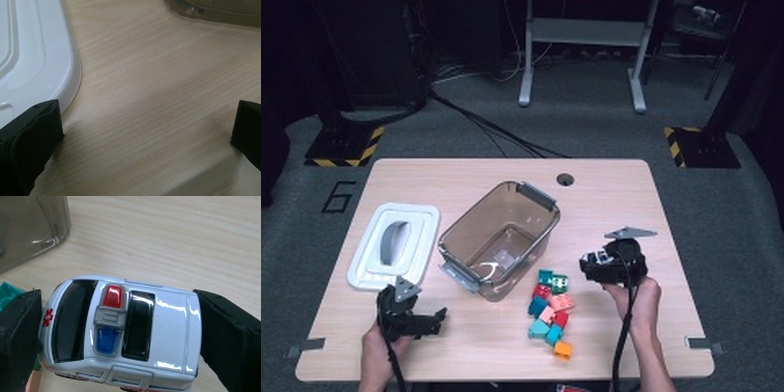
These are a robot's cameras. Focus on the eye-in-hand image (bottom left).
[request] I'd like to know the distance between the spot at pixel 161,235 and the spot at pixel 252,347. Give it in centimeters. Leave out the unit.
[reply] 18.0
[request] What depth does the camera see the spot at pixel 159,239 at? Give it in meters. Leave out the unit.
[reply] 0.233
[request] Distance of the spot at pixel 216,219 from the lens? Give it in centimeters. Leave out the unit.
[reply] 24.7
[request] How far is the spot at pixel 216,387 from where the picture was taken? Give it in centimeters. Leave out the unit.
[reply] 17.6
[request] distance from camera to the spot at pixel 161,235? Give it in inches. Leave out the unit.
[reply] 9.3
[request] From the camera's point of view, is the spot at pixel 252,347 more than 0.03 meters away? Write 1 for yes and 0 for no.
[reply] 1
